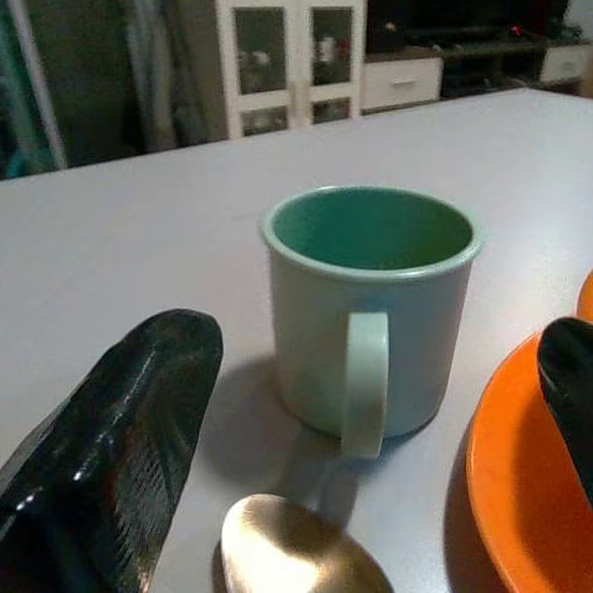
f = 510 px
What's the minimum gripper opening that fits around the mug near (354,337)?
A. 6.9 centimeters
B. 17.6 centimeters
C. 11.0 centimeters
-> A
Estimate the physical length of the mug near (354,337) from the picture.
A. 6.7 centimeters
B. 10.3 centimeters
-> B
